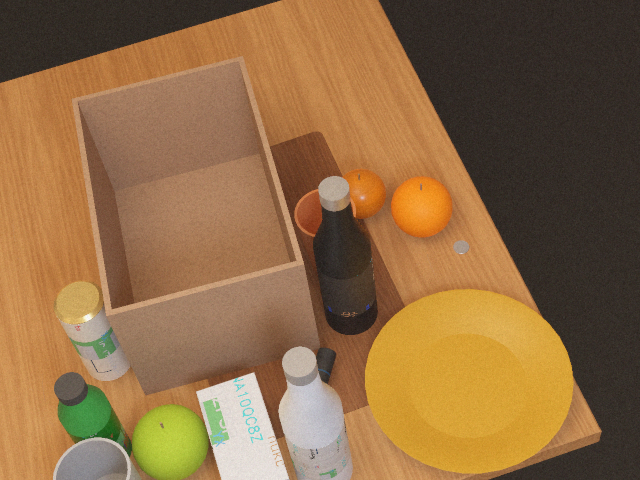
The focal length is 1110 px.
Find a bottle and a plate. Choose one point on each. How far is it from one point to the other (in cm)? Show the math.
Bottle: at (344, 262), depth ~ 112.1 cm
Plate: at (469, 381), depth ~ 118.6 cm
Gap across the image ~ 18.7 cm
Depth gap = 118.6 - 112.1 = 6.5 cm
Total distance = sqrt(gap across the image**2 + depth gap**2) = sqrt(18.7**2 + 6.5**2) = 19.8 cm
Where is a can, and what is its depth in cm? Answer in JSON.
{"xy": [90, 330], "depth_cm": 114.3}
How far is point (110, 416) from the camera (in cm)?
111.0
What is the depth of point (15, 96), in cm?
150.3
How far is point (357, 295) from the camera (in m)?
1.17
